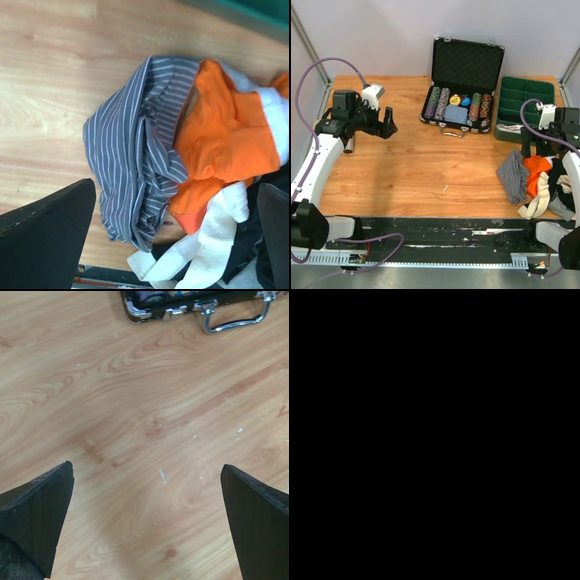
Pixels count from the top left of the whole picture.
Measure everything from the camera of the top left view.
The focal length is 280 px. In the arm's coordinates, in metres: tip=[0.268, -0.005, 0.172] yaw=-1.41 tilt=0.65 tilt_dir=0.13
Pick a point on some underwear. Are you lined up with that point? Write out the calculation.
Underwear: pixel (225, 142)
Spot straight below the gripper: (179, 140)
Gap right in the picture ≈ 0.043 m
Gap up in the picture ≈ 0.002 m
Picture right, in the arm's axes = (cos(yaw), sin(yaw)) = (cos(-1.41), sin(-1.41)) = (0.160, -0.987)
Picture up, in the arm's axes = (-sin(yaw), cos(yaw)) = (0.987, 0.160)
Move = gap right × picture right + gap up × picture up = 0.043 × (0.160, -0.987) + 0.002 × (0.987, 0.160) = (0.009, -0.042) m
Goal = tip + move = (0.268, -0.005) + (0.009, -0.042) = (0.277, -0.047) m
Distance to move = √(0.009² + (-0.042)²) = 0.043 m
Lined up (within 0.02 m)? 0.043 ≥ 0.02, so no
